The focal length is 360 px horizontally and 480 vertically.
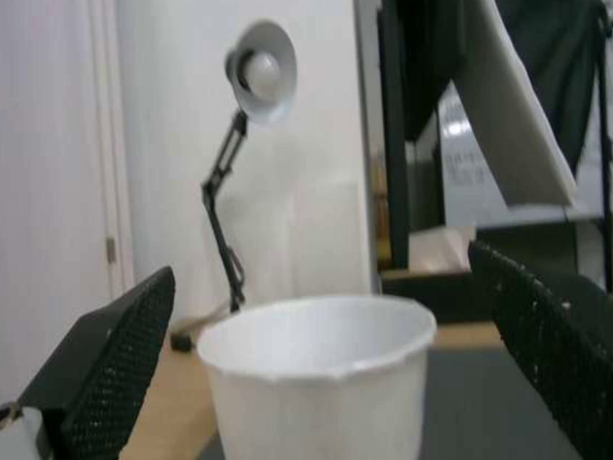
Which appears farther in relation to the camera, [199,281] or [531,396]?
[199,281]

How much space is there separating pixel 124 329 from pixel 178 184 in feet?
3.099

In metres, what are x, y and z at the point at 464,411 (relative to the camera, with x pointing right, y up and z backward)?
(0.146, -0.126, -0.333)

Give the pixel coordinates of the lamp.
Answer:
(260, 72)

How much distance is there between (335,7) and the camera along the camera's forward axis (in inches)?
33.50

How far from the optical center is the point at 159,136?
955 millimetres

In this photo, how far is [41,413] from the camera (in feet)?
0.195

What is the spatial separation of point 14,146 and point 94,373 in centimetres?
103.2

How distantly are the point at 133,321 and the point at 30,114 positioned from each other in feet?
3.285

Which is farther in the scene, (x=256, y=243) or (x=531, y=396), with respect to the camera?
(x=256, y=243)

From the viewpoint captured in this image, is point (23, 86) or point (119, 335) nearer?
point (119, 335)

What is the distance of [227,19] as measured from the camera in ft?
2.936

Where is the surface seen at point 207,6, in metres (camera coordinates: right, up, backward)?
(-0.257, 0.434, -0.903)

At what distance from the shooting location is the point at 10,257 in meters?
0.824

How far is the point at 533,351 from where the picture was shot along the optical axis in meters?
0.093

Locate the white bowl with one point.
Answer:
(319,388)

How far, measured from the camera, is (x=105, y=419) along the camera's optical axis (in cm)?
6.9

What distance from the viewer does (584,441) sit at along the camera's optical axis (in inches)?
3.08

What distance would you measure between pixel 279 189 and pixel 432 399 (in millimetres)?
622
